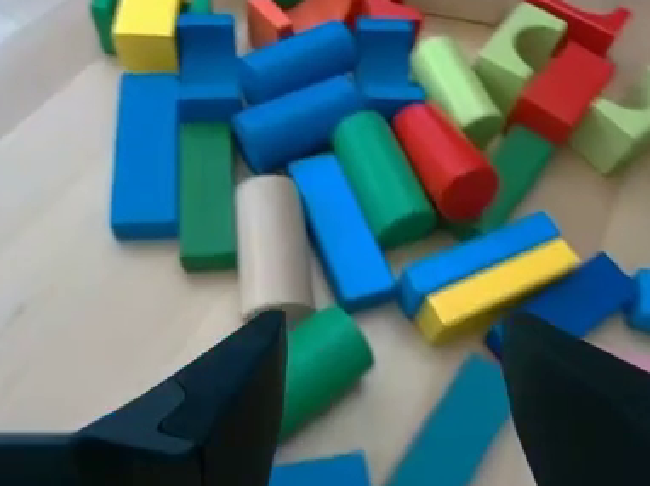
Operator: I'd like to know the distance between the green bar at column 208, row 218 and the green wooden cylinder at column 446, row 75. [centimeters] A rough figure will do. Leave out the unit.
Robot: 14
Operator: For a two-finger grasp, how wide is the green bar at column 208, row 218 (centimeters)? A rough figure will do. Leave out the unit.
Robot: 2
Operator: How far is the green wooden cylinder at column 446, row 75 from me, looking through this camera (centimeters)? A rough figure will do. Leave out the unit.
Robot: 29
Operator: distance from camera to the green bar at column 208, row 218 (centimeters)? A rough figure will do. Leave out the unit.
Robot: 24
